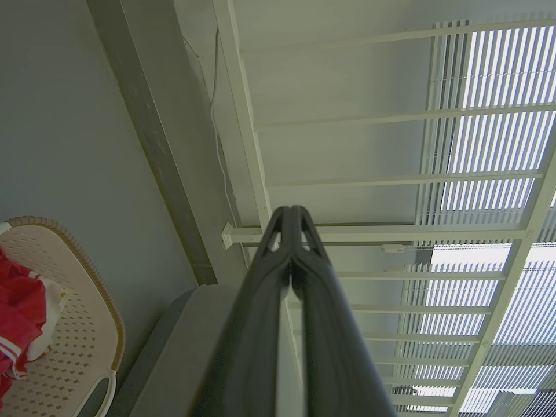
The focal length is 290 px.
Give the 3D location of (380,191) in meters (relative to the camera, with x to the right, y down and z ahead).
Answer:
(0.354, -0.058, 0.971)

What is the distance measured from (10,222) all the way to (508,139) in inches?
41.06

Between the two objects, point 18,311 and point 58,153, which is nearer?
point 18,311

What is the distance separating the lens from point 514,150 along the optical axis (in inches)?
29.86

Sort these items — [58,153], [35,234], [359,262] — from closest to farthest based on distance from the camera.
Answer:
[35,234], [58,153], [359,262]

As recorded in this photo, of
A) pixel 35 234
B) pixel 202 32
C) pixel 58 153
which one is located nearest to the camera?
pixel 35 234

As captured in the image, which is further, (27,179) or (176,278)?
(176,278)

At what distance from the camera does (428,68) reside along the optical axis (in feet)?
2.601

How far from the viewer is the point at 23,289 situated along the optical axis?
1.210ft

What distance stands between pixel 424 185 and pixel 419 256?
0.283 meters

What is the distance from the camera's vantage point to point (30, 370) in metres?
0.414

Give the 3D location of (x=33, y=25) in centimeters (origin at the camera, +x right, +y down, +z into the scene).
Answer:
(-40.4, -30.1, 43.3)

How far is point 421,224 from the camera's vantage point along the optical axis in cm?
96.0

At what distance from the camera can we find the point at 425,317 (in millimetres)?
1152

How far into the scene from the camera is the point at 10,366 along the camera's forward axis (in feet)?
1.211

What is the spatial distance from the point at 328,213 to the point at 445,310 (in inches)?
23.73

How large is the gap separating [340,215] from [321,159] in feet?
0.716

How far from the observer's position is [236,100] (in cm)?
73.5

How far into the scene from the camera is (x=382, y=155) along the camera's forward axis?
94.3 cm

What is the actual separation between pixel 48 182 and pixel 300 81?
724mm

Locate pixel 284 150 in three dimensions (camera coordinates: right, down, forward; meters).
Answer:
(0.023, -0.206, 0.999)

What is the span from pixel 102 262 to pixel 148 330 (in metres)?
0.240

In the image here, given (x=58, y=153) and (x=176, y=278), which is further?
(x=176, y=278)
